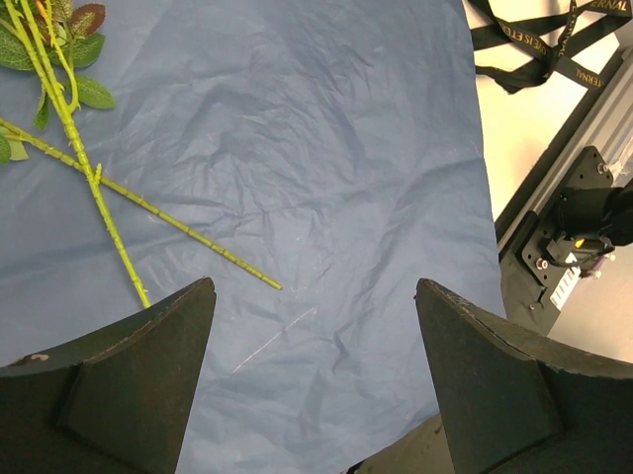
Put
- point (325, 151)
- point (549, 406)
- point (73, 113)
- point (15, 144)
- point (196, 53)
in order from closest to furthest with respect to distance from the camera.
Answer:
point (549, 406) < point (15, 144) < point (73, 113) < point (196, 53) < point (325, 151)

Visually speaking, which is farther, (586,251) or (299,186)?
(586,251)

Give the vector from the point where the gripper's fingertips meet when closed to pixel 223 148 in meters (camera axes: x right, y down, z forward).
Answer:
(-0.080, -0.098, 0.182)

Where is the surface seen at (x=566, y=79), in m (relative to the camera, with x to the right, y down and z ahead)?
(0.323, -0.214, 0.501)

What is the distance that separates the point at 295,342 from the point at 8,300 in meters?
0.226

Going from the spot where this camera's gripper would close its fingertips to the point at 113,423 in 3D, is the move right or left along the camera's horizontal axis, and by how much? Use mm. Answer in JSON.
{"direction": "left", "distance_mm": 40}

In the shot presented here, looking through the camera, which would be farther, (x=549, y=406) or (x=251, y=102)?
(x=251, y=102)

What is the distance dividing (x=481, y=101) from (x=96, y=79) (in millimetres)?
388

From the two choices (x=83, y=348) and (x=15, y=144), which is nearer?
(x=83, y=348)

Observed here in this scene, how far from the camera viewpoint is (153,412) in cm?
9.6

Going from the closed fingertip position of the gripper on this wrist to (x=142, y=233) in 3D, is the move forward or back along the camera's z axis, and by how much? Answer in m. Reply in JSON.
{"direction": "forward", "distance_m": 0.159}

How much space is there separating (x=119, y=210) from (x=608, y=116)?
2.062ft

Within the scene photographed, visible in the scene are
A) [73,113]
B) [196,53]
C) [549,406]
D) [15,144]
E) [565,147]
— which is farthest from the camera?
[565,147]

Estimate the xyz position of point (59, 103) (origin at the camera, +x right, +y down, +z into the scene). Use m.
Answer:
(-0.177, -0.096, 0.262)

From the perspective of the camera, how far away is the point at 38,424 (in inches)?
2.27

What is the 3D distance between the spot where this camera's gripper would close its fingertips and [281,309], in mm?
217

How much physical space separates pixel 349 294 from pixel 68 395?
33.0cm

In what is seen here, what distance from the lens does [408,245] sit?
40.8 centimetres

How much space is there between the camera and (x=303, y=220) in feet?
1.193

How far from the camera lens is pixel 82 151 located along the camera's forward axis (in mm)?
272

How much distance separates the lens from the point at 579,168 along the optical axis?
0.505 m

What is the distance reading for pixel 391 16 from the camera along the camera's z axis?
1.258 feet

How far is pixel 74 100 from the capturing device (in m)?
0.271

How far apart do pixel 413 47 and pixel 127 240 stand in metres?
0.330

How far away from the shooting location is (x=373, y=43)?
14.92 inches

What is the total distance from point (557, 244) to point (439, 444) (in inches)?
11.27

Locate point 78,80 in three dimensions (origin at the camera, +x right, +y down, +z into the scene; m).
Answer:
(-0.172, -0.117, 0.275)
